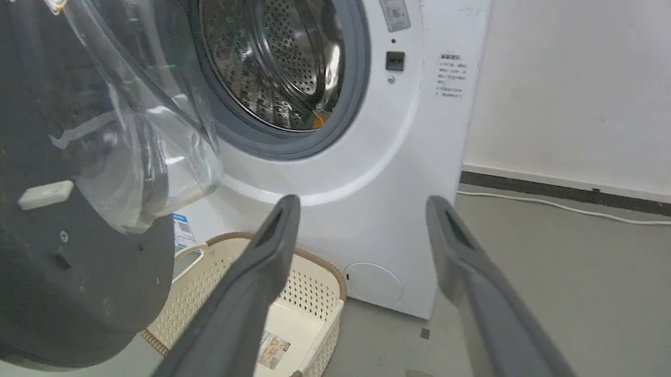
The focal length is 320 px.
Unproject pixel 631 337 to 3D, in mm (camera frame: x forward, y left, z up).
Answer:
(545, -557, -283)

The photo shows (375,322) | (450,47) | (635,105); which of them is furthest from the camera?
(635,105)

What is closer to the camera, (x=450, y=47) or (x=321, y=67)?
(x=450, y=47)

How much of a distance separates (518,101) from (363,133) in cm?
59.4

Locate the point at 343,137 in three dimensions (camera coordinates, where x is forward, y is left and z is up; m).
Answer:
(0.459, -0.012, 0.075)

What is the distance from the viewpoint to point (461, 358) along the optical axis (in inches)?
21.61

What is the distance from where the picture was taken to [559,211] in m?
0.853

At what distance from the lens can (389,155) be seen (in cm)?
43.0

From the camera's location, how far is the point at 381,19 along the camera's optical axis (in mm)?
357

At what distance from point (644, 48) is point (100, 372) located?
1.291 meters

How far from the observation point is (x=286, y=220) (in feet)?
0.321

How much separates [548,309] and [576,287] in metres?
0.104

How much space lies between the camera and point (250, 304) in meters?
0.075

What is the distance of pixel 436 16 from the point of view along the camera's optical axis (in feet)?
1.039

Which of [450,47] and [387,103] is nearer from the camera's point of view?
[450,47]

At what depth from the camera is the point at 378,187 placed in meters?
0.460

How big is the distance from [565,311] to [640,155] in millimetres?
496
